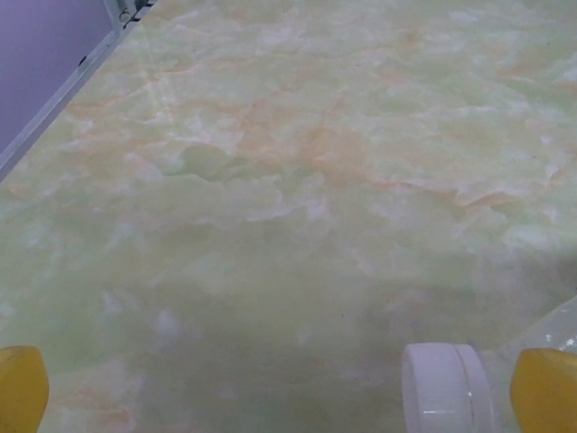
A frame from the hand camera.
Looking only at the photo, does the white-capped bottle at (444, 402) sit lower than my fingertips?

Yes

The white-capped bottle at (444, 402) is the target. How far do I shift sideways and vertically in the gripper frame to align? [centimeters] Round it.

4 cm right, 3 cm down

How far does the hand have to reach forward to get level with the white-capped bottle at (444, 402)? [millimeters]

About 10 mm

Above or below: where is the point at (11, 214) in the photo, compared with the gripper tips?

Above

